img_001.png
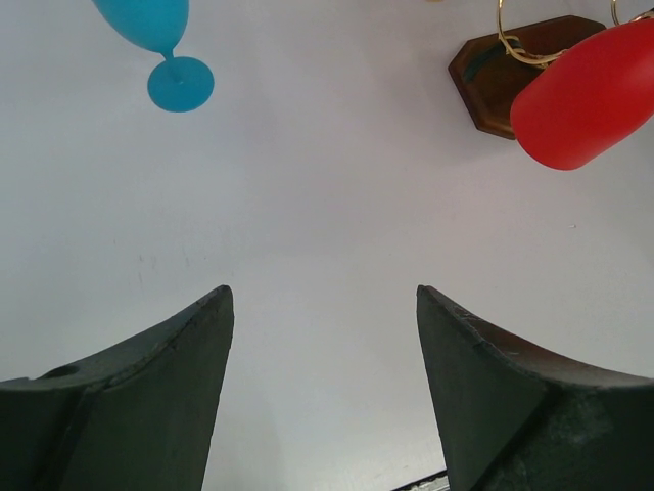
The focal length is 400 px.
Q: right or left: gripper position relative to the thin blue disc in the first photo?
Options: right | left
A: right
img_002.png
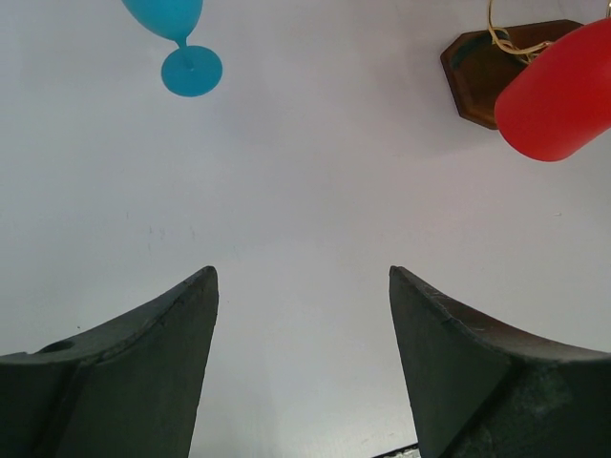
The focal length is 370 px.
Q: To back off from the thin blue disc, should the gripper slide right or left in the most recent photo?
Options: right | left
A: right
